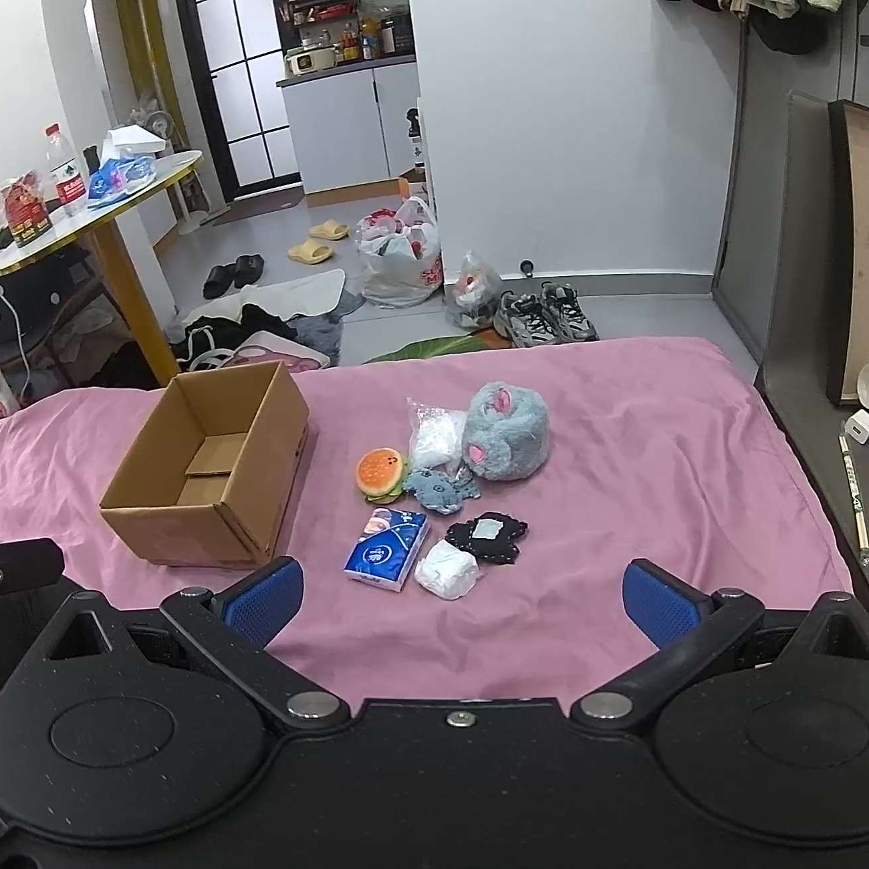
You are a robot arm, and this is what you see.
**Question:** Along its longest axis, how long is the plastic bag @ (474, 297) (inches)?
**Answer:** About 7.7 in.

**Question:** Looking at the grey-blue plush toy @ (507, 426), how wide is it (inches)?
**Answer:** About 3.1 in.

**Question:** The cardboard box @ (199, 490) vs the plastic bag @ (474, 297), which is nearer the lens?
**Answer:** The cardboard box.

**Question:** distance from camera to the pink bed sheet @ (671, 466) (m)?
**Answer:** About 0.445 m.

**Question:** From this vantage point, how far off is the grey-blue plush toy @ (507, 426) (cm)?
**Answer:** About 44.0 cm.

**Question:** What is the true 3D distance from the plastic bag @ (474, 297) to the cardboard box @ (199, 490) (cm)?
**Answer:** About 104.7 cm.

